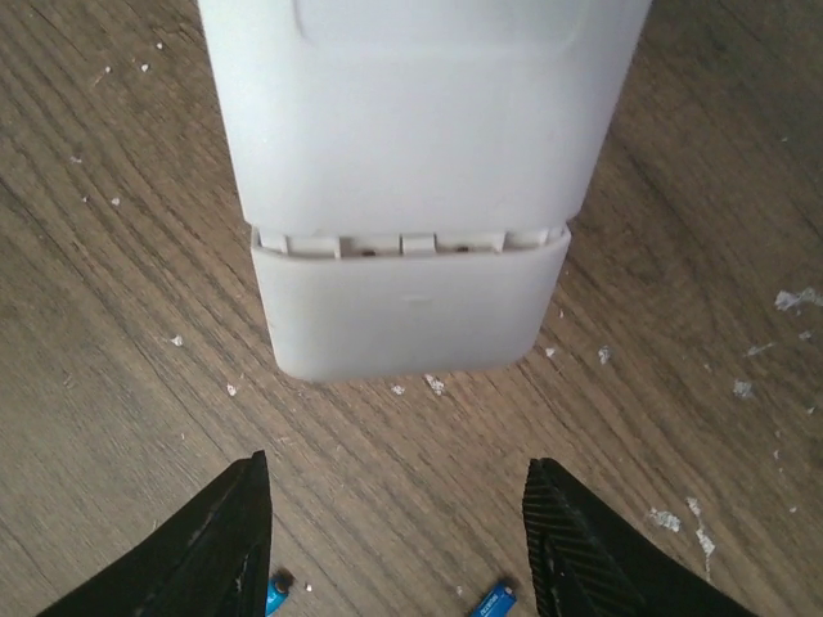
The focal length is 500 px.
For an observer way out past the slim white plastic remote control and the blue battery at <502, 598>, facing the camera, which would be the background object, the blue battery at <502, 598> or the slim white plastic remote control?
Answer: The slim white plastic remote control.
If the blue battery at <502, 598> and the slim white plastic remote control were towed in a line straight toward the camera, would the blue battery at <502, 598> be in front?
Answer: No.
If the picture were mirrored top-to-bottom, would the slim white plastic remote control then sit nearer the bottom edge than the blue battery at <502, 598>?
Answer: Yes.
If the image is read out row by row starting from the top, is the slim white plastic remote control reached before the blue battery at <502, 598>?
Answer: Yes.
